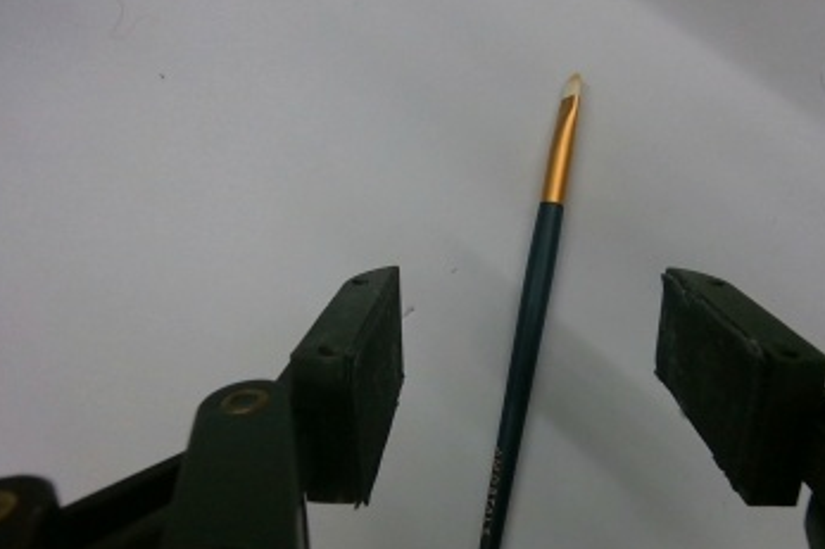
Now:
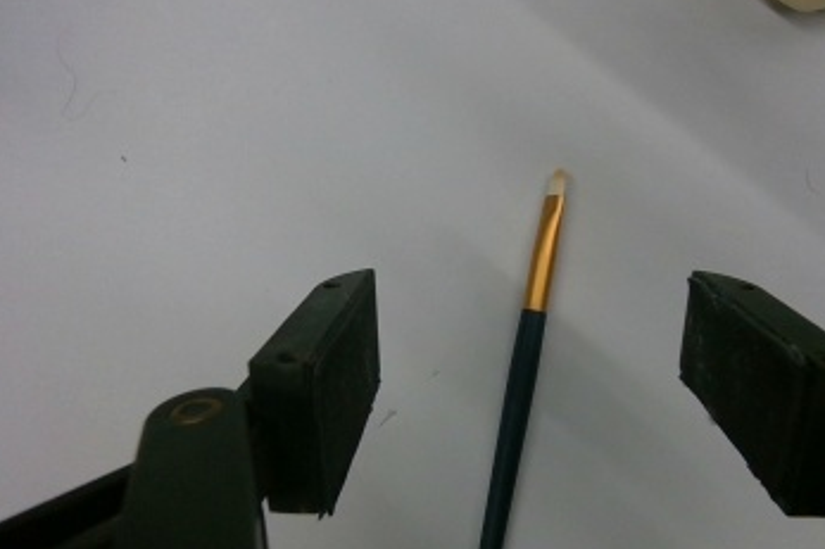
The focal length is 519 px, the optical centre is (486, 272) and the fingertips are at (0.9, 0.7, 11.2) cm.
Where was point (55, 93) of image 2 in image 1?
[105, 19]
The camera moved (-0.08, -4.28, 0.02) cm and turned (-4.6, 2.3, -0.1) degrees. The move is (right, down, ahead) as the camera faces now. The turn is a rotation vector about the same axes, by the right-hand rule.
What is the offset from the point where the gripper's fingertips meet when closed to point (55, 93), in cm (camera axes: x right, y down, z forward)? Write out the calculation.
In image 1: (105, 19)
Lens distortion: small
With the camera's turn undone = (105, 19) rotated by (4.6, -2.3, 0.1) degrees = (54, -45)
Shift in y = -45 - 93 = -138 px
Pixels from centre = -45 - 272 = -317 px
Depth = (focal length * move down - pixels from centre * move ahead) / shift = (519 * (-4.28) - (-317) * 0.02) / (-138) = (-2221.32 - (-6.34)) / (-138) = -2214.98 / (-138) = 16.1 cm
Right of the camera = (x - centre x) * depth / focal length = (55 - 486) * 16.1 / 519 = -13.4 cm
Down from the camera = (y - centre y) * depth / focal length = (93 - 272) * 16.1 / 519 = -5.6 cm
From the fingertips = (right, down, depth) - fingertips = (-13.4, -5.6, 16.1) - (0.9, 0.7, 11.2) = (-14.3, -6.3, 4.9) cm
Would closing now pinch that exact spot? no
